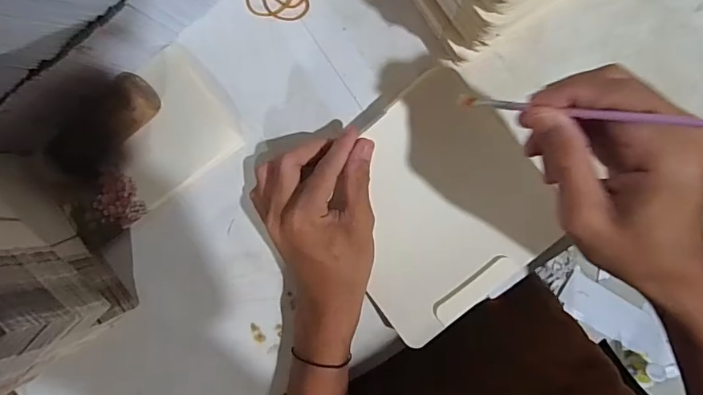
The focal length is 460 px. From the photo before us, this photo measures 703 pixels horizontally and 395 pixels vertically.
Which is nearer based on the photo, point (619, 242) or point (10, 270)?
point (619, 242)

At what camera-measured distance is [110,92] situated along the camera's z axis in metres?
0.37

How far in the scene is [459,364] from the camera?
0.46 m

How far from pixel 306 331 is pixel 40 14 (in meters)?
0.28

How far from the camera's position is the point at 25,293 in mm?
269

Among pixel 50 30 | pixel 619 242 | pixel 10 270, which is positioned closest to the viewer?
pixel 619 242

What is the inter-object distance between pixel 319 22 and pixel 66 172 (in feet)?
0.82

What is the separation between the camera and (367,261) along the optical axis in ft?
1.18

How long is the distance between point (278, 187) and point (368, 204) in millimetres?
71

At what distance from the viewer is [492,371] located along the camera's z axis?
0.44 metres

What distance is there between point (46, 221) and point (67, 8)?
6.86 inches

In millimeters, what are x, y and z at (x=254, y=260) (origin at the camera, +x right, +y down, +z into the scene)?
(-85, 55, 400)

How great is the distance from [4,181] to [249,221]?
189 mm

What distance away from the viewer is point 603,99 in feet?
0.72

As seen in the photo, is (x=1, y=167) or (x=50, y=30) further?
(x=1, y=167)

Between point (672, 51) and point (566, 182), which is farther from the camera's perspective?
point (672, 51)

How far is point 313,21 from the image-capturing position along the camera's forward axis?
1.255 feet

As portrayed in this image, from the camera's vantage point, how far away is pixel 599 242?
240 mm

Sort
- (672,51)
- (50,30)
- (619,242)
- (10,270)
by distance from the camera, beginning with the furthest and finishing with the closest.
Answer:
(672,51) → (50,30) → (10,270) → (619,242)

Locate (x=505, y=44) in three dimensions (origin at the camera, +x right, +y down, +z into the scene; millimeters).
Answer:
(125, -123, 368)

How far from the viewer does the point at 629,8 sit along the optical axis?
0.36 meters

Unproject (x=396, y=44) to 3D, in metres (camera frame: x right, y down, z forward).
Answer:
(0.038, -0.127, 0.381)

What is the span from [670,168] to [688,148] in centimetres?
1.2
